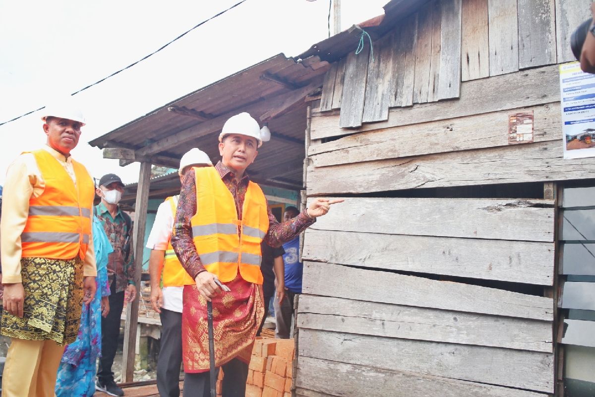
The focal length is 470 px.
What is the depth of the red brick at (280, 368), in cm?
473.0
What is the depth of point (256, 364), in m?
5.062
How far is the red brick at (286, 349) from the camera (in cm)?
485.5
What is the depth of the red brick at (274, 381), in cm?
475.6
